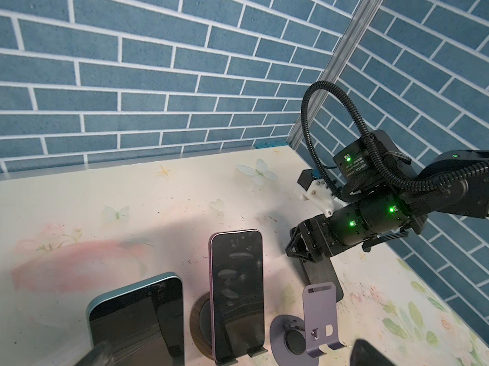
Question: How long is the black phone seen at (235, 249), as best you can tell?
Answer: 5.7in

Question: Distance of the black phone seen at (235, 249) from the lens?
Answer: 11.2in

